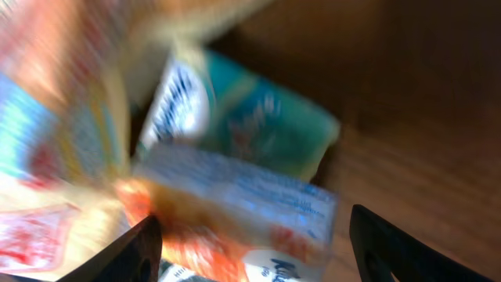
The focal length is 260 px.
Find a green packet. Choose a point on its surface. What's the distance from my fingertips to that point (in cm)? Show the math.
Where the fingertips would meet: pixel (247, 233), depth ≈ 9.5 cm
Green packet: pixel (221, 110), depth ≈ 10.0 cm
Forward = object depth - fingertip depth = 10.0 - 9.5 = 0.5 cm
Right of the fingertips ≈ -1.0 cm
Down from the fingertips ≈ -4.6 cm
Total distance = √(forward² + right² + down²) = √(0.5² + (-1.0)² + (-4.6)²) = 4.7 cm
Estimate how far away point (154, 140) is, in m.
0.10
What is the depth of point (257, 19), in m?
0.12
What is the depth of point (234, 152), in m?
0.10
